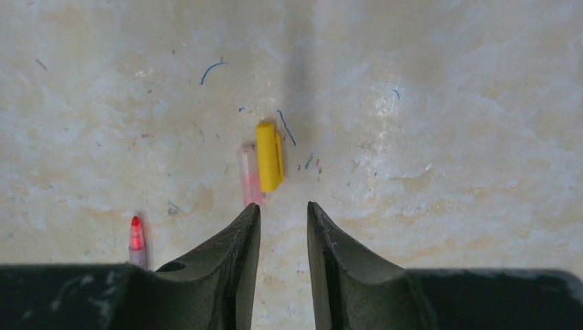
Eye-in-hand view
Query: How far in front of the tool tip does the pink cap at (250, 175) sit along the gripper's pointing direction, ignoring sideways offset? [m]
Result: 0.036 m
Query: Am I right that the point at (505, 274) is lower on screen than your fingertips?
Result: yes
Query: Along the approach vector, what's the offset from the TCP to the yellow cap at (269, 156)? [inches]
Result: 1.6 in
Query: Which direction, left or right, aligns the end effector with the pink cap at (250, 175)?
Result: left
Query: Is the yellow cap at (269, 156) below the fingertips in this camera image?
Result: no
